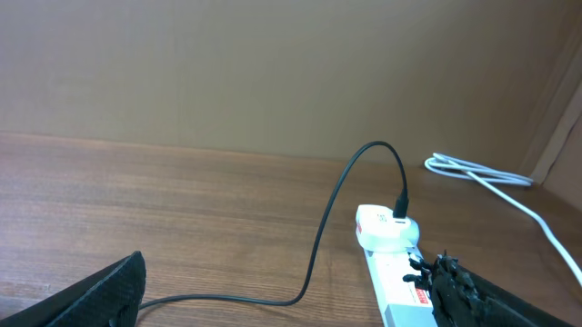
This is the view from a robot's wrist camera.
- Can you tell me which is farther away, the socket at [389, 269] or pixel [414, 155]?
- It's pixel [414, 155].
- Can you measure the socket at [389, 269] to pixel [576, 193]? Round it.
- Close to 20 inches.
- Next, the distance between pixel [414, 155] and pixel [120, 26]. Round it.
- It's about 25 inches.
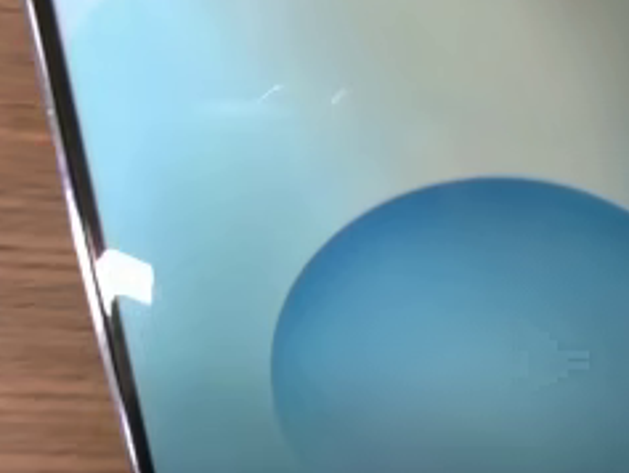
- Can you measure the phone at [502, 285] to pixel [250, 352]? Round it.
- Close to 1 inch.
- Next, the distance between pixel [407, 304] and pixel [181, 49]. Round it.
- It's about 1 inch.
